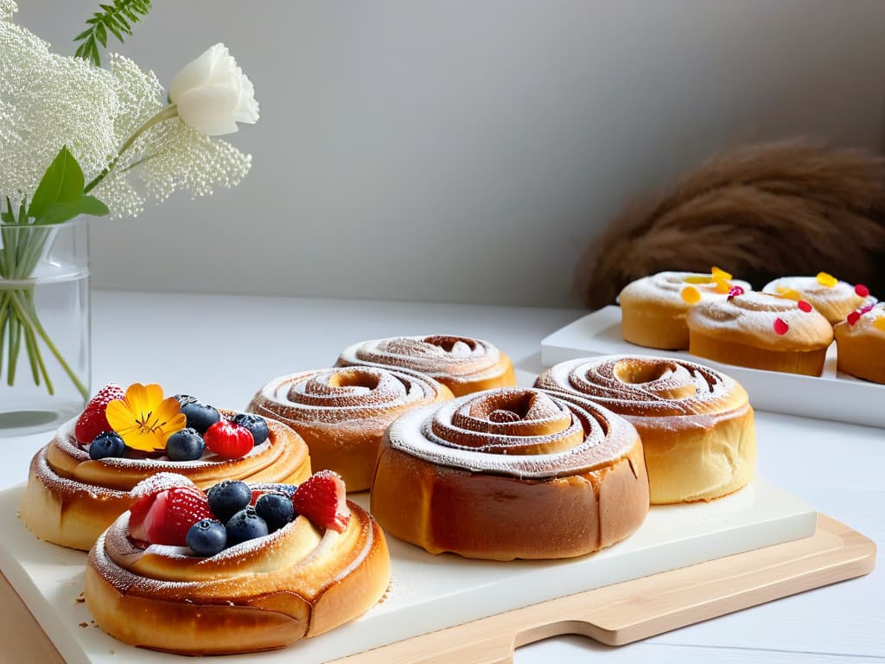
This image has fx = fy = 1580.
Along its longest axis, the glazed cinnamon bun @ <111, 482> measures 4 inches.
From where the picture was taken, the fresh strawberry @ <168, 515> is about 22 inches away.
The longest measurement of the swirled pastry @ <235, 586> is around 4 inches.
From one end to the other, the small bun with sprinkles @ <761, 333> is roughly 3 inches.
